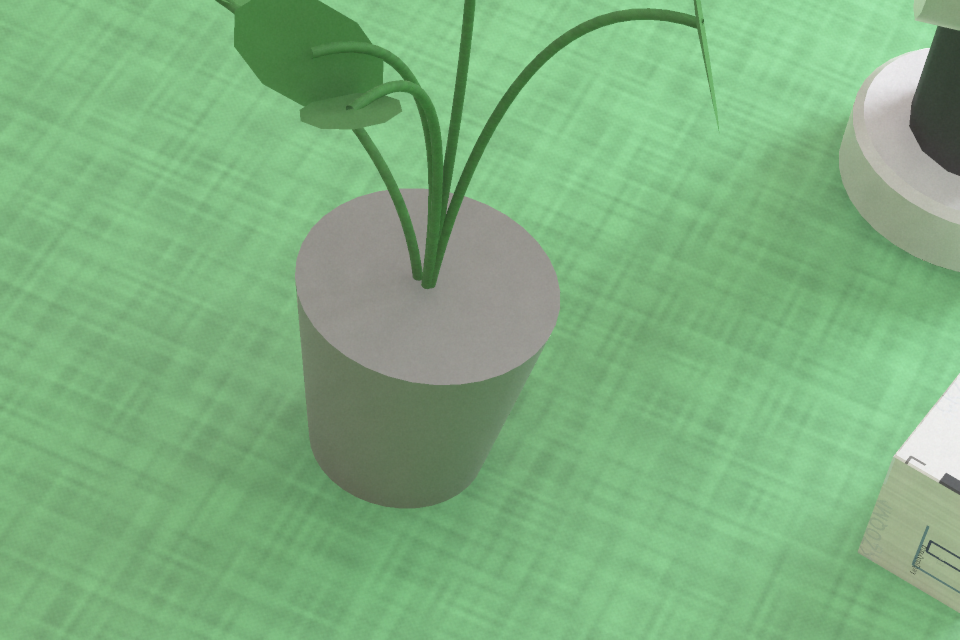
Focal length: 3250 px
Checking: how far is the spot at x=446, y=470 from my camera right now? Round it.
1.3 m
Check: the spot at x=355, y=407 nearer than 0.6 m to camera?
nope
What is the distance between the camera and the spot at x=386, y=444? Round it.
1.2 m
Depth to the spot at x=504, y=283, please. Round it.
1.2 m
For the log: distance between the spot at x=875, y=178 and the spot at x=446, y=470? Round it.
0.3 m
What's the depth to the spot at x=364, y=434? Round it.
1.2 m
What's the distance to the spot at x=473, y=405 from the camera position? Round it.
1.2 m
